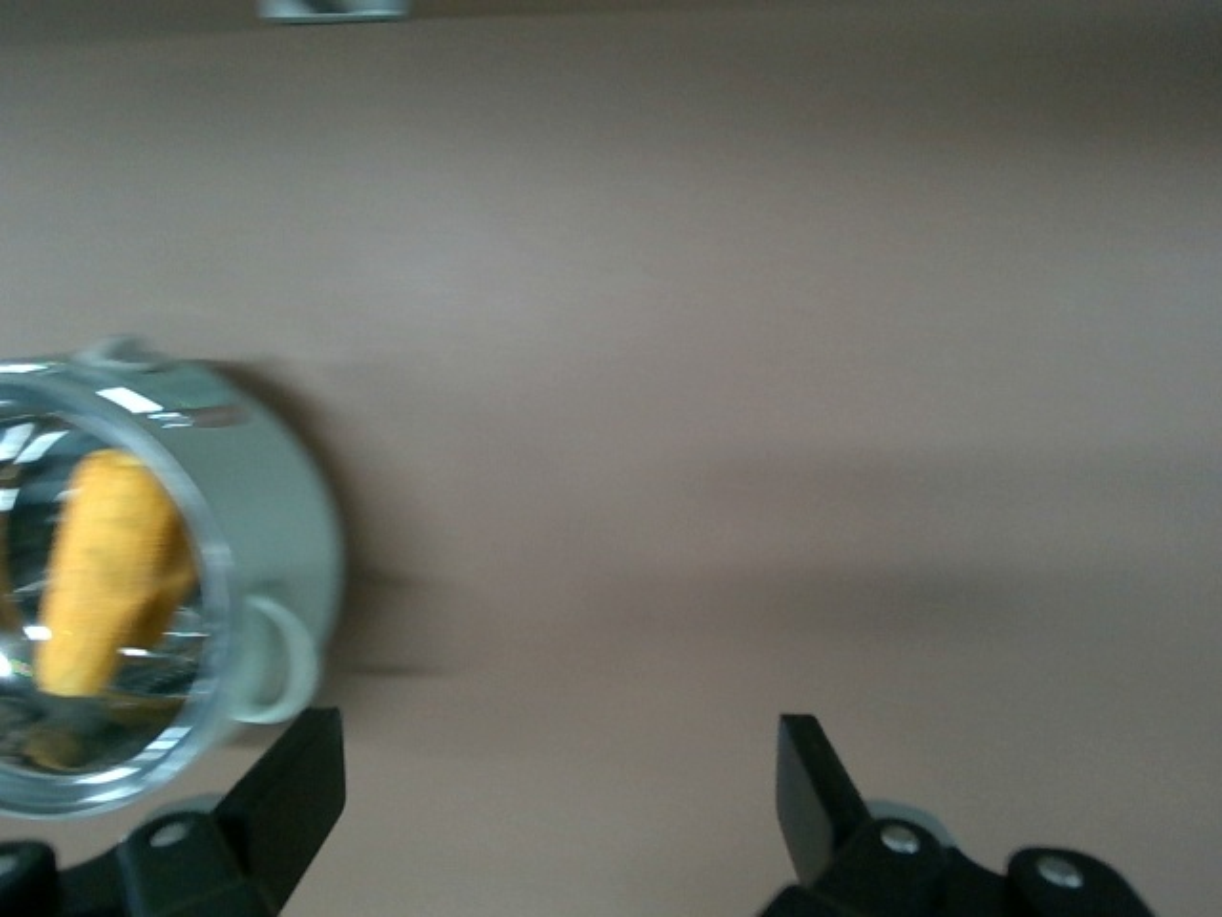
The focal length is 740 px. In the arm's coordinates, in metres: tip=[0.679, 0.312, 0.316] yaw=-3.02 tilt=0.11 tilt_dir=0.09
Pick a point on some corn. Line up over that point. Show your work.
Corn: pixel (121, 572)
Spot straight below the gripper: (648, 498)
Offset right in the image ≈ -0.296 m
Offset up in the image ≈ -0.028 m
Image right, in the arm's axes = (cos(yaw), sin(yaw)) = (cos(-3.02), sin(-3.02)) = (-0.993, -0.121)
Image up, in the arm's axes = (-sin(yaw), cos(yaw)) = (0.121, -0.993)
Move = offset right × image right + offset up × image up = -0.296 × (-0.993, -0.121) + (-0.028) × (0.121, -0.993) = (0.291, 0.064) m
Goal = tip + move = (0.679, 0.312) + (0.291, 0.064) = (0.970, 0.376) m
Distance to move = √(0.291² + 0.064²) = 0.298 m
Already lined up (within 0.02 m)? 0.298 ≥ 0.02, so no
